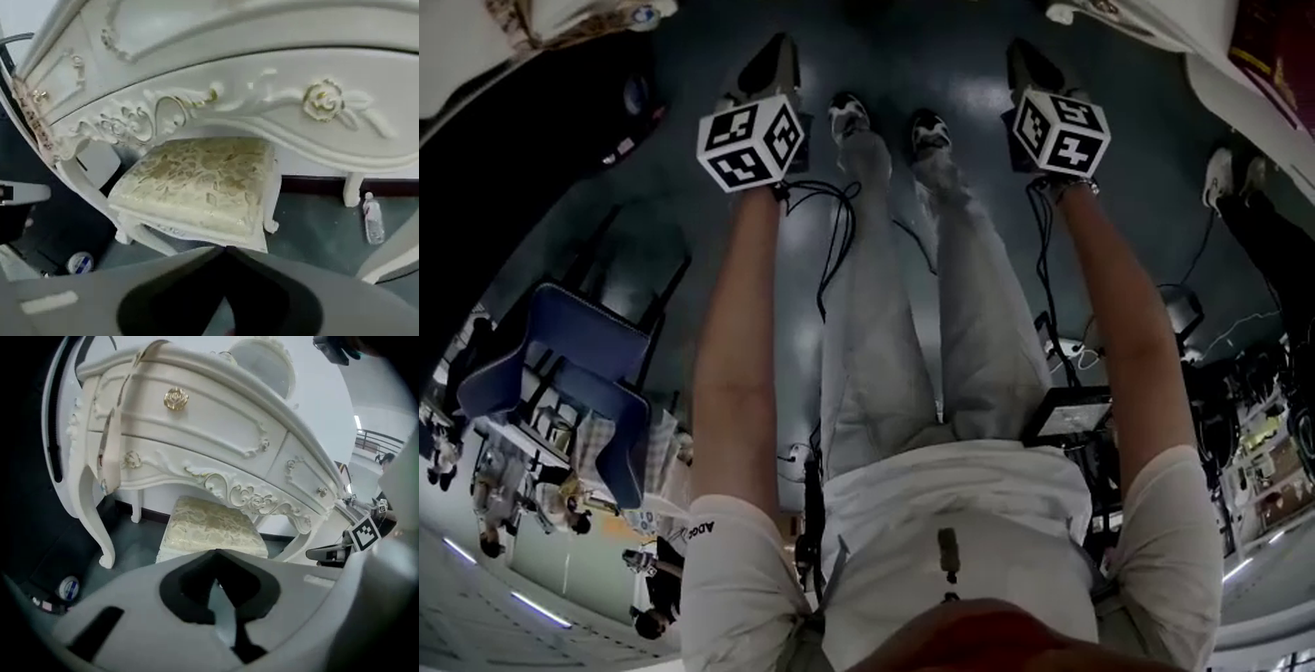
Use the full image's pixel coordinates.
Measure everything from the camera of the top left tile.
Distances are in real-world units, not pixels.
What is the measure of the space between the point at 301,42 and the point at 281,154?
1.910 feet

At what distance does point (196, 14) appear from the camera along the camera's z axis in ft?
0.332

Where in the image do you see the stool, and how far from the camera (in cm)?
(199, 175), 32.0 cm

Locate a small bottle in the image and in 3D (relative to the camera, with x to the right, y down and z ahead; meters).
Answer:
(374, 218), at (0.619, 0.195, 0.459)

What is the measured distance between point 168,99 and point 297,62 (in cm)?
12.3

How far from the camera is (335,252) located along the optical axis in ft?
1.499

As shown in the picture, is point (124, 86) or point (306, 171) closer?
point (124, 86)

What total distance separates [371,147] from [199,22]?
0.163 meters

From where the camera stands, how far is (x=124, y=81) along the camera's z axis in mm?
180

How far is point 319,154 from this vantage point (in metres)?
0.124

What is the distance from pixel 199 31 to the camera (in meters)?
0.110

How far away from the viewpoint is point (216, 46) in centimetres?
11.2

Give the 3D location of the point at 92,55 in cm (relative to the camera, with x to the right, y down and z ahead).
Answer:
(-15.6, -14.4, 17.5)

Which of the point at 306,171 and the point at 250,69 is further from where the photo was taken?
the point at 306,171

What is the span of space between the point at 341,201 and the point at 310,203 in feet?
0.460

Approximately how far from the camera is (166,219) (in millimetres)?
290

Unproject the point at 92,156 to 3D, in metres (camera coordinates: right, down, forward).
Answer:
(-0.560, -0.052, 0.733)

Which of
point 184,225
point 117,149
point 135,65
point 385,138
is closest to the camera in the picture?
point 385,138

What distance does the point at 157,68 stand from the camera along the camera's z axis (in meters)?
0.150
